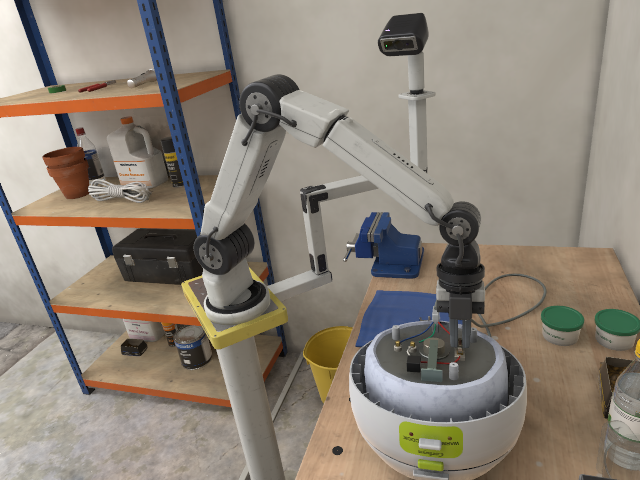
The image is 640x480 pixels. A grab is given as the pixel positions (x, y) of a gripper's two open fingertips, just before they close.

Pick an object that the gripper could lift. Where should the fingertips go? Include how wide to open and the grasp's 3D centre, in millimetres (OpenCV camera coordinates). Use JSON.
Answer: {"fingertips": [[537, 325], [585, 333]], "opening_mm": 90, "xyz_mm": [500, 186, 1016]}

